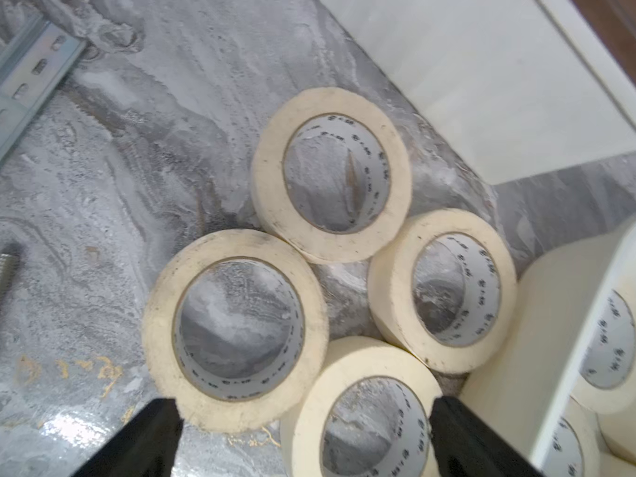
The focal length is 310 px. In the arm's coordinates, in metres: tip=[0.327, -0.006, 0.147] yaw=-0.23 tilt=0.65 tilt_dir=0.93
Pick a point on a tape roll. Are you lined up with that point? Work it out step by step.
Tape roll: at (328, 111)
Spot straight below the gripper: (249, 339)
Gap right in the picture ≈ 0.048 m
Gap up in the picture ≈ 0.148 m
Picture right, in the arm's axes = (cos(yaw), sin(yaw)) = (cos(-0.23), sin(-0.23)) = (0.974, -0.228)
Picture up, in the arm's axes = (-sin(yaw), cos(yaw)) = (0.228, 0.974)
Move = gap right × picture right + gap up × picture up = 0.048 × (0.974, -0.228) + 0.148 × (0.228, 0.974) = (0.080, 0.133) m
Target = tip + move = (0.327, -0.006) + (0.080, 0.133) = (0.407, 0.127) m
Distance to move = √(0.080² + 0.133²) = 0.155 m
Lined up (within 0.02 m)? 0.155 ≥ 0.02, so no
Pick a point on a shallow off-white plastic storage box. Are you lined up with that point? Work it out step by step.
Shallow off-white plastic storage box: at (487, 49)
Spot straight below the gripper: (249, 339)
Gap right in the picture ≈ 0.131 m
Gap up in the picture ≈ 0.170 m
Picture right, in the arm's axes = (cos(yaw), sin(yaw)) = (cos(-0.23), sin(-0.23)) = (0.974, -0.228)
Picture up, in the arm's axes = (-sin(yaw), cos(yaw)) = (0.228, 0.974)
Move = gap right × picture right + gap up × picture up = 0.131 × (0.974, -0.228) + 0.170 × (0.228, 0.974) = (0.166, 0.136) m
Target = tip + move = (0.327, -0.006) + (0.166, 0.136) = (0.493, 0.130) m
Distance to move = √(0.166² + 0.136²) = 0.215 m
Lined up (within 0.02 m)? 0.215 ≥ 0.02, so no
